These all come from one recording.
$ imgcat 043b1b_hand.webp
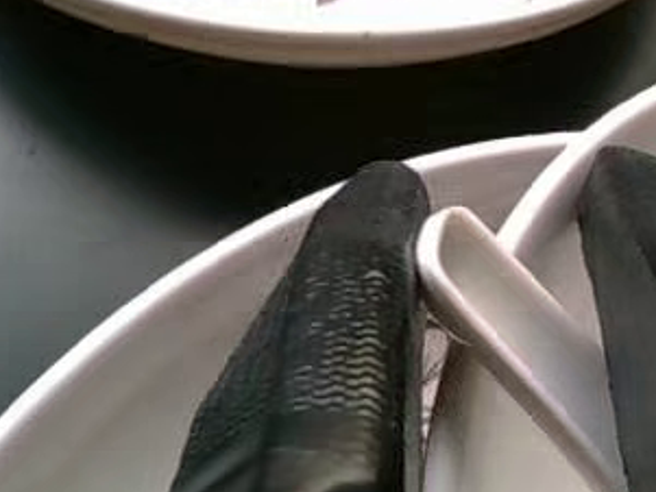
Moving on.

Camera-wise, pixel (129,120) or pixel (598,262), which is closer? pixel (598,262)
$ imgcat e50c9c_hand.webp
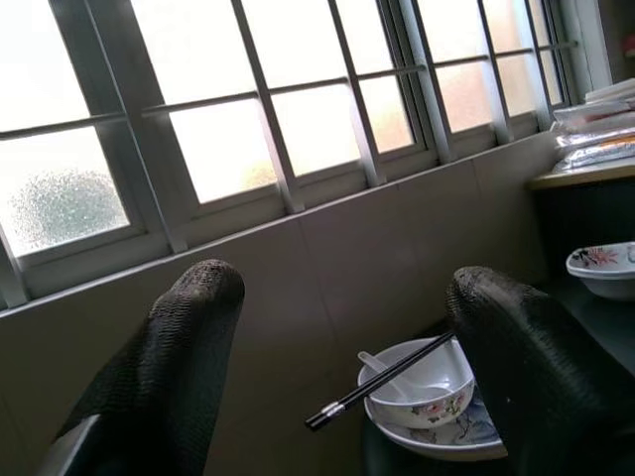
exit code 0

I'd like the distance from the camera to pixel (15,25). 0.50 meters
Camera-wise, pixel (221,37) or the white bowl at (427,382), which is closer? the white bowl at (427,382)
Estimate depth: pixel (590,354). 0.06 meters
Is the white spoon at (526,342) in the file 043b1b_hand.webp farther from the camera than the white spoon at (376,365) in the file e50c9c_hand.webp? no
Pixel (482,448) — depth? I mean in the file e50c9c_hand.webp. 0.34 meters
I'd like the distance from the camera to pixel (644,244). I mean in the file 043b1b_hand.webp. 0.08 meters
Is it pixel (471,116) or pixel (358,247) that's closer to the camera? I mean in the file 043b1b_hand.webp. pixel (358,247)
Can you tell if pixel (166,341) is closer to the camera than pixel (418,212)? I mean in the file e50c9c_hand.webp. yes
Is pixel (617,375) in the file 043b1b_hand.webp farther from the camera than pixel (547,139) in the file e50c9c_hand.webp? no
